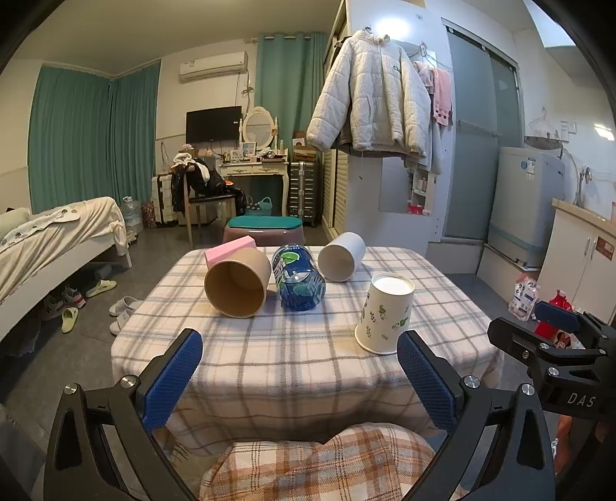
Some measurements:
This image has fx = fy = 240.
In the camera view, which way is the brown paper cup at (x=237, y=283) from the white cup at (x=341, y=256): left or right? Left.
Is the blue bottle too wide to fit in the gripper, which opens to 4 inches? No.
In camera terms, the target is the white cup at (x=341, y=256): what left/right, up/down and forward/back move should the blue bottle at (x=298, y=283) make to get there? 2.9 inches right, 1.6 inches up, 3.4 inches forward.
